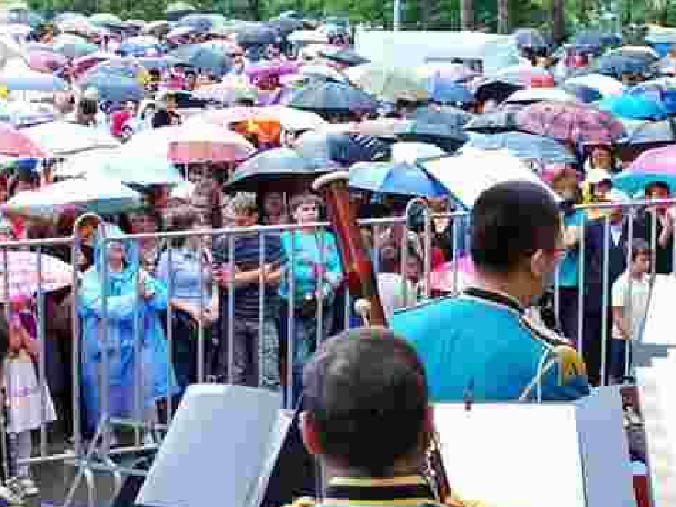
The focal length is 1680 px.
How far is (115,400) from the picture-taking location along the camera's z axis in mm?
8156

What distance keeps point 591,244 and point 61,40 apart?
25.2 meters

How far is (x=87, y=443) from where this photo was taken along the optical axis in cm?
829

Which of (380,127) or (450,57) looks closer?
(380,127)

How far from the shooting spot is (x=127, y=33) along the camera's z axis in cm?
4147

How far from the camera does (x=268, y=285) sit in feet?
27.9

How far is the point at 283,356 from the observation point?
28.5ft

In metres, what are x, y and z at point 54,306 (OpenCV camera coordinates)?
(-1.43, 0.27, 8.51)

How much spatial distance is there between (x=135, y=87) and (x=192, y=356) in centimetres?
1422

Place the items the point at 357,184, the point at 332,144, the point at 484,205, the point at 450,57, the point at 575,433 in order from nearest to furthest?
the point at 575,433, the point at 484,205, the point at 357,184, the point at 332,144, the point at 450,57

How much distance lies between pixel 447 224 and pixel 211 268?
1646 mm

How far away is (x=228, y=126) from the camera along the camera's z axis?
16.7m

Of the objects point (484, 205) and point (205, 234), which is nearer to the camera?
point (484, 205)

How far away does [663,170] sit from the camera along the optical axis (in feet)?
39.6

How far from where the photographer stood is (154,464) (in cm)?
448

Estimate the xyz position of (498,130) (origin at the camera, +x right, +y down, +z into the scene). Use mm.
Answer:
(1545, -1182, 16094)

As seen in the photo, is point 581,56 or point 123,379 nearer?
point 123,379

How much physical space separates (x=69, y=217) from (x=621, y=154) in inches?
260

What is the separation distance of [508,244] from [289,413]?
0.79 metres

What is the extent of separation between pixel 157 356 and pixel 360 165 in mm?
4218

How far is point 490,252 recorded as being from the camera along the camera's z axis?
475cm

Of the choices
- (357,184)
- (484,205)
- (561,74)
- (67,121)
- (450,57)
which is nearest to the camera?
(484,205)

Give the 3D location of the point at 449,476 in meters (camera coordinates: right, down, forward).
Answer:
(0.26, 0.52, 3.92)
